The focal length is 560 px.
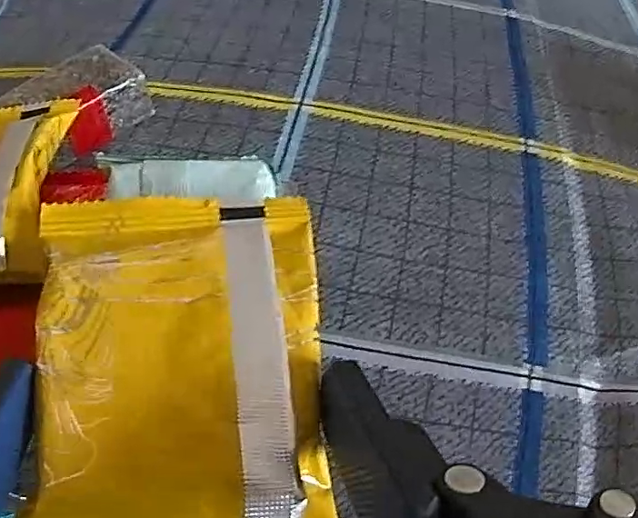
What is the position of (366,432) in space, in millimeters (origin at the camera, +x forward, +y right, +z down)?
(93, 9, 30)

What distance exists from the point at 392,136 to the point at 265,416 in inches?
6.12

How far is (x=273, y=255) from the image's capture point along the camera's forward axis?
130mm

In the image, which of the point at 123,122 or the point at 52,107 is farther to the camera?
the point at 123,122

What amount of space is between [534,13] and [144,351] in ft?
1.01

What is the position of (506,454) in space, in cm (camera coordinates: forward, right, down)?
(16.2, 6.2, 6.1)

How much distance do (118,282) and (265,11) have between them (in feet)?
0.71

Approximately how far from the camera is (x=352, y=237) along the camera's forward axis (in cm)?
20.4

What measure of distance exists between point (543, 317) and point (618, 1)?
0.909 ft

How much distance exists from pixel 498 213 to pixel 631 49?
0.18 m

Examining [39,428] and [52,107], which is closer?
[39,428]

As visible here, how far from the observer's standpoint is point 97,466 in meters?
0.10

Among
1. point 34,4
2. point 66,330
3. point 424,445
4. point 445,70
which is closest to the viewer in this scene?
point 424,445

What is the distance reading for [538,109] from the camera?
25.1 centimetres

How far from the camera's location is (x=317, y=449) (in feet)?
0.36

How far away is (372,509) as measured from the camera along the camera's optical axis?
0.09 m

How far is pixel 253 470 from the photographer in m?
0.10

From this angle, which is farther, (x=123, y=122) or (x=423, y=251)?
(x=123, y=122)

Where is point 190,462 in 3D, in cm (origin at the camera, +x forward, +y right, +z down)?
(10.1, -2.3, 4.0)

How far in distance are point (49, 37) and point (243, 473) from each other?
0.27 m

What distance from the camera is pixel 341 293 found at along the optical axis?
190mm

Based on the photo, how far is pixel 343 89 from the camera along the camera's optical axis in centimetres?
24.9

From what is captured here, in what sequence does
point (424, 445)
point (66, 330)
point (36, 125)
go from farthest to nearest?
point (36, 125) → point (66, 330) → point (424, 445)
